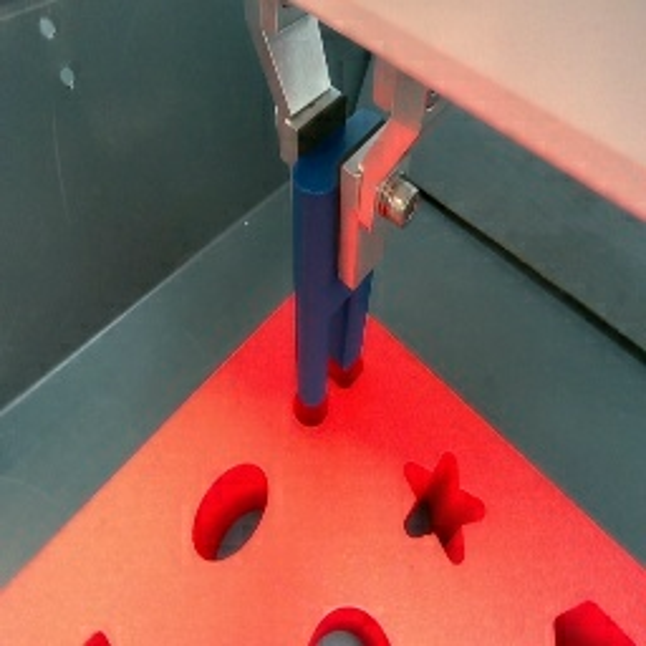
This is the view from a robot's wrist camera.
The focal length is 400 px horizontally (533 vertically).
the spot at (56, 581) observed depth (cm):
16.0
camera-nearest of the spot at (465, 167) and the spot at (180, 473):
spot at (180, 473)
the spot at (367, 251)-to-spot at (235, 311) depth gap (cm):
15.6
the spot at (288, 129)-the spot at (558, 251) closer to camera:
spot at (288, 129)
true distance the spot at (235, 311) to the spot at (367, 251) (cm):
17.4
